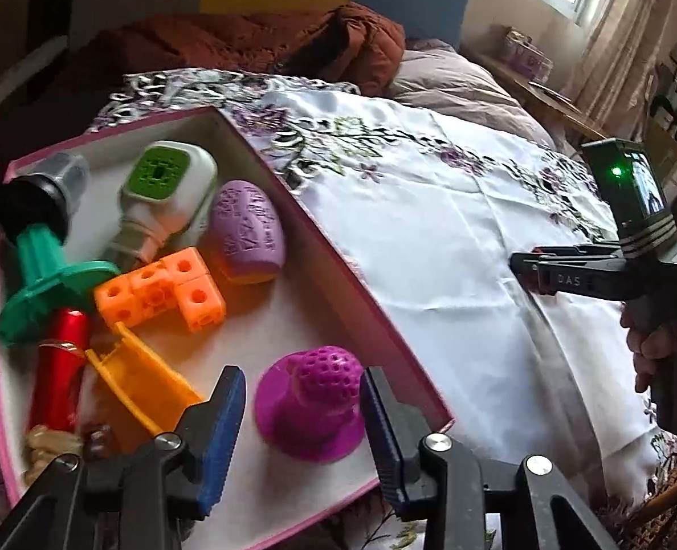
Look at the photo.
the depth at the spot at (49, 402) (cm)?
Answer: 10.6 centimetres
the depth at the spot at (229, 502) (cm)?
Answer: 12.4 centimetres
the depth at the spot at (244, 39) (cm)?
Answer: 58.6 centimetres
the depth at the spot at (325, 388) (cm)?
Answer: 12.8 centimetres
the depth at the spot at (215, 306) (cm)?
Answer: 16.1 centimetres
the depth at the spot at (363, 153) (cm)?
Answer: 33.1 centimetres
